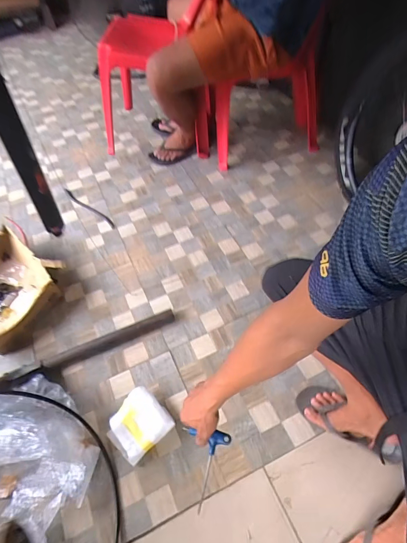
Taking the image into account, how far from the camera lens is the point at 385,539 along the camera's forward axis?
2.275 feet

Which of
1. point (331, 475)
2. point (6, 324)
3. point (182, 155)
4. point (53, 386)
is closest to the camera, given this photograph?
point (331, 475)

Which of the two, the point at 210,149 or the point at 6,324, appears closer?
the point at 6,324

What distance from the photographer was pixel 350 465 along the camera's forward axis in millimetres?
833

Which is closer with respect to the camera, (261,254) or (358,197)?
(358,197)

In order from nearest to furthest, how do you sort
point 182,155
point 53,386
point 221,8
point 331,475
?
point 331,475 < point 53,386 < point 221,8 < point 182,155

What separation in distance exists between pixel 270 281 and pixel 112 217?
2.960ft

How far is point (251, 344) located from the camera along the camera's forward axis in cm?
48.2

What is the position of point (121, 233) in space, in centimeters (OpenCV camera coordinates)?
(-33.6, -15.5, 136.2)

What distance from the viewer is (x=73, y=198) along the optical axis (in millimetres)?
1495

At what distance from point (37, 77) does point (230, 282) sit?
6.731ft

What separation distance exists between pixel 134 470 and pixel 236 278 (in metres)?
0.667

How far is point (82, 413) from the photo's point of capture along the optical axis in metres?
0.947

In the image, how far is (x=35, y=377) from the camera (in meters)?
0.940

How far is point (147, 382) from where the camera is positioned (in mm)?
989

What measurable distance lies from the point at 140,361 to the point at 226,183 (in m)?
0.870

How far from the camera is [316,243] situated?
126.6cm

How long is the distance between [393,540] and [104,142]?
1872mm

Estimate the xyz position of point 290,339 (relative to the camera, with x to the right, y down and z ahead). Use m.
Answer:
(0.115, 0.089, 0.437)

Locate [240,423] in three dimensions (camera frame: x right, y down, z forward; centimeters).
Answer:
(10.3, 41.6, 91.2)

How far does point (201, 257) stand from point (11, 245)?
71.7cm

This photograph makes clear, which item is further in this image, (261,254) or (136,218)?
(136,218)

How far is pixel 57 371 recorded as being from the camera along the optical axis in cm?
102.1
